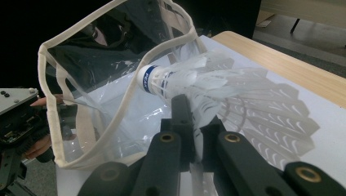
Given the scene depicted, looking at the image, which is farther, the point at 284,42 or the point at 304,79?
the point at 284,42

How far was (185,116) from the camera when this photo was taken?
0.280 ft

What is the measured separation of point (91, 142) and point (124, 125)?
0.446ft

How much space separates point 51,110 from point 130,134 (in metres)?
0.17

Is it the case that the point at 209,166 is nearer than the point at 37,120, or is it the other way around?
the point at 209,166

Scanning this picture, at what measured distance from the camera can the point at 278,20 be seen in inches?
73.61

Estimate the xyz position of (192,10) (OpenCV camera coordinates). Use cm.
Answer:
(18.7, -80.1, 162.0)

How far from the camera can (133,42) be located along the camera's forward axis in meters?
0.39

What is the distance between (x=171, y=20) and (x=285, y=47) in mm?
1596

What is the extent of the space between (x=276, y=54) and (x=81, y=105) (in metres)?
0.49

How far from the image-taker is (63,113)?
259 mm

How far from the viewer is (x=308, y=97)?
0.34 meters

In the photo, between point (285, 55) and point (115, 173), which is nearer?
point (115, 173)

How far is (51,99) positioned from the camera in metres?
0.22

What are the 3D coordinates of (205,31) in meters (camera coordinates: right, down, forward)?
(0.312, -0.633, 1.693)

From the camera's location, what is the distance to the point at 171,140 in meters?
0.07

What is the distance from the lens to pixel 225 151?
63 millimetres
